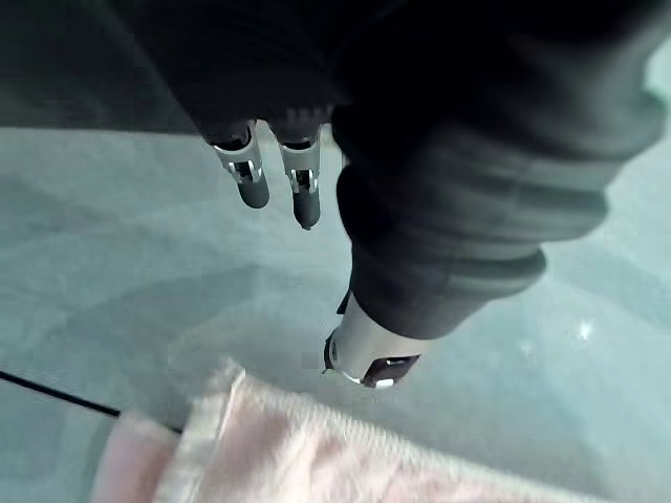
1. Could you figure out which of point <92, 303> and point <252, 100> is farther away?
point <92, 303>
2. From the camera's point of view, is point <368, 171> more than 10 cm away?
no
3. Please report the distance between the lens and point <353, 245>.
around 6.9 cm
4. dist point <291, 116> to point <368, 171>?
around 3.6 cm
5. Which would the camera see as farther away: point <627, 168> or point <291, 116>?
point <627, 168>
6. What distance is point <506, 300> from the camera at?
around 17.1 cm
